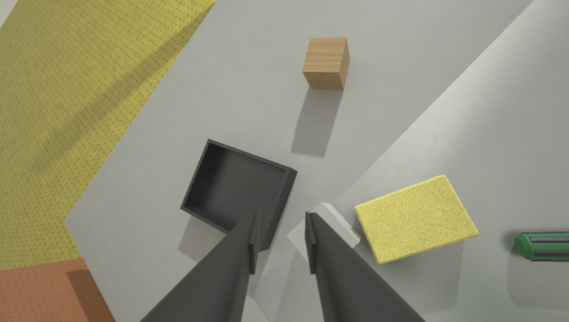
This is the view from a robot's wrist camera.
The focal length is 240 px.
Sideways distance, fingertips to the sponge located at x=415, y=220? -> That's 123 mm right.
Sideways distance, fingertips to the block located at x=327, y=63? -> That's 52 mm right.
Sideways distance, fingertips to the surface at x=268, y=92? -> That's 21 mm left.
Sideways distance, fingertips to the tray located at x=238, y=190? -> That's 62 mm left.
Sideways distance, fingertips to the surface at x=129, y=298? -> That's 236 mm left.
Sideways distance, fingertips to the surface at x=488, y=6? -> That's 231 mm right.
